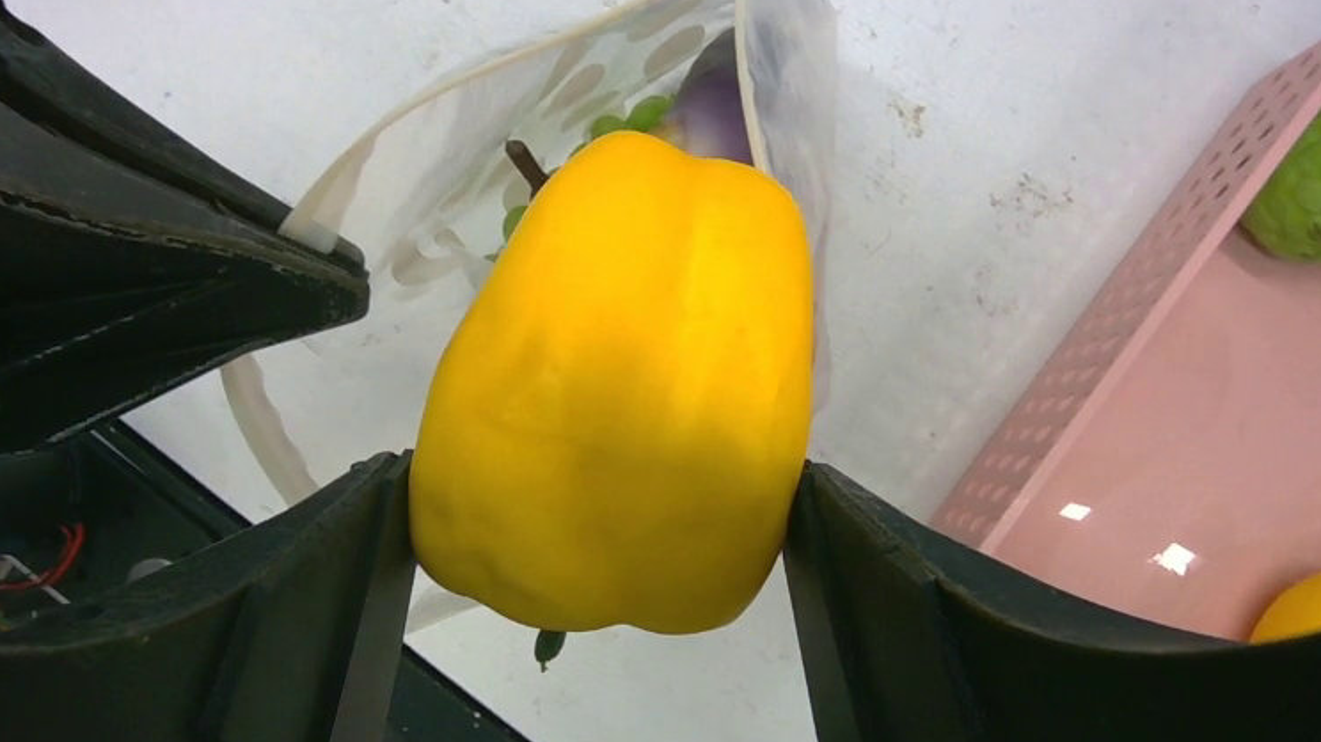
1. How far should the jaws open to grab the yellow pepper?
2.5 inches.
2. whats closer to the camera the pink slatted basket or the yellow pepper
The yellow pepper.
